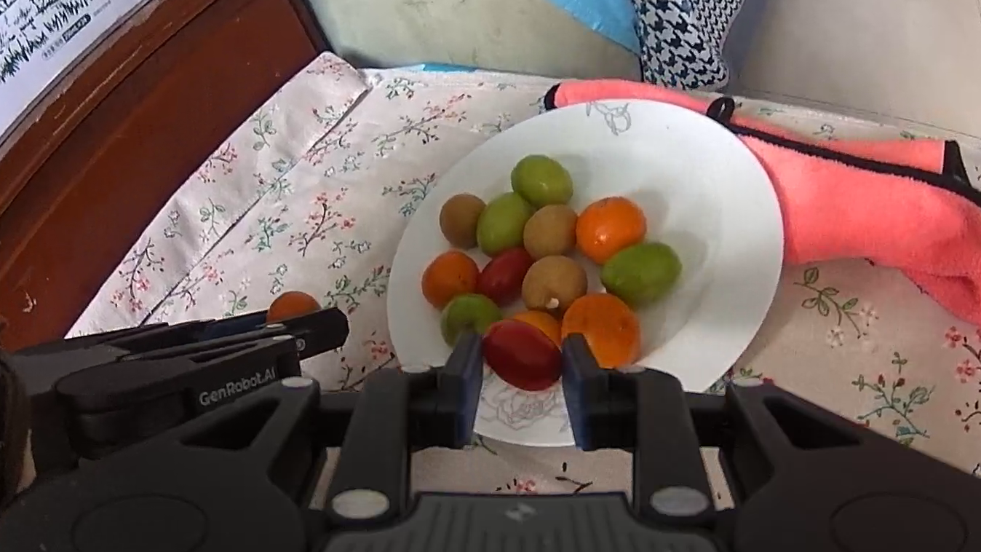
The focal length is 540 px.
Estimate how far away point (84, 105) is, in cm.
31.1
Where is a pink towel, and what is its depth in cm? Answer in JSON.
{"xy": [899, 202], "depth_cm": 19.9}
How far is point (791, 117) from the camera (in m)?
0.316
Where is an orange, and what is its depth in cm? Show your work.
Location: (608, 324)
Opposite edges: (572, 303), (639, 354)
Size in the image = sqrt((639 - 572)^2 + (354 - 303)^2) = 84 px
Actual size: about 3.6 cm
Depth = focal length * actual size / size in the image = 540 * 3.6 / 84 = 23.1 cm
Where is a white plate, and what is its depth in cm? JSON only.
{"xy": [701, 189], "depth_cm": 26.9}
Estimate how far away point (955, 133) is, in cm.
65.1
